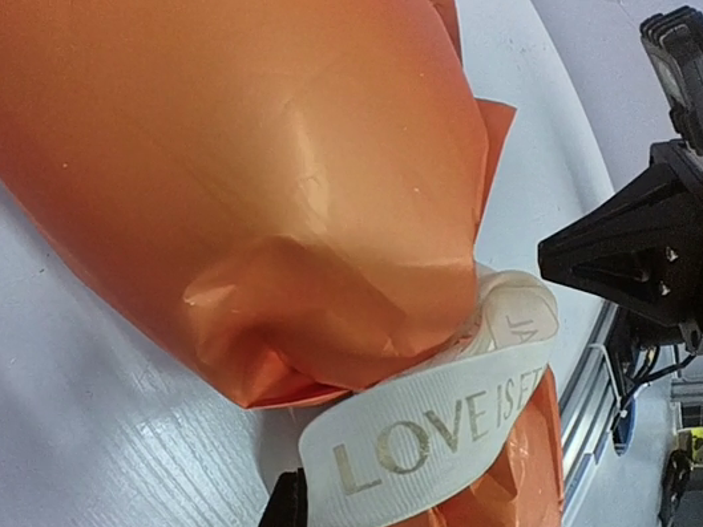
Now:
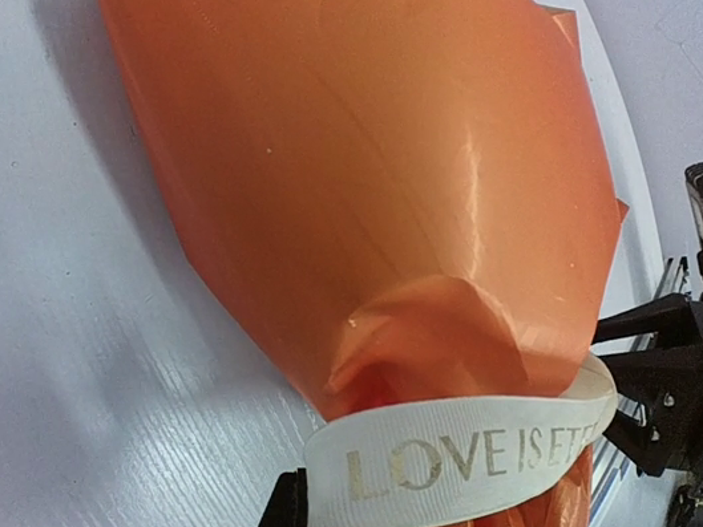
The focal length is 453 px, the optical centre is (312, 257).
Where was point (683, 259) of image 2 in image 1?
hidden
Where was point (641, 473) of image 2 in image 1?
[622, 448]
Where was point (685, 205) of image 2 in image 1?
[641, 165]
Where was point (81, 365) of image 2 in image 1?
out of view
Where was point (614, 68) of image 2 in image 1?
[551, 33]
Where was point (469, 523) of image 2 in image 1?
out of view
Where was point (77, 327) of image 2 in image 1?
out of view
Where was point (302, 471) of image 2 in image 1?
on the gripper
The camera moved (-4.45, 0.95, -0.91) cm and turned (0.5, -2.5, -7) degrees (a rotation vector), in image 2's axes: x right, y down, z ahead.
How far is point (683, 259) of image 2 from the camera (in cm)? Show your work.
In image 1: hidden, so can't triangulate
Depth: about 52.2 cm
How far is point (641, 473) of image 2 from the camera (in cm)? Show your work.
In image 1: (622, 448)
Lens distortion: too large to triangulate
Depth: about 37.6 cm
